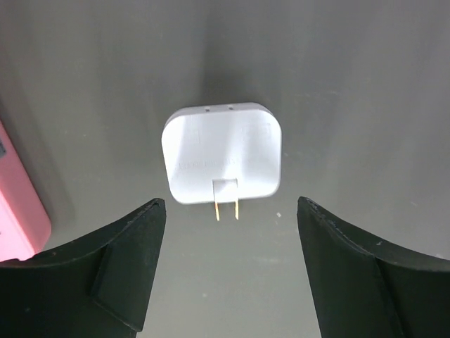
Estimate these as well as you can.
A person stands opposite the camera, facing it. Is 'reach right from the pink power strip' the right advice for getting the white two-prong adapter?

no

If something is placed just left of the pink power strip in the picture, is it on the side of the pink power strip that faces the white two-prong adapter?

no

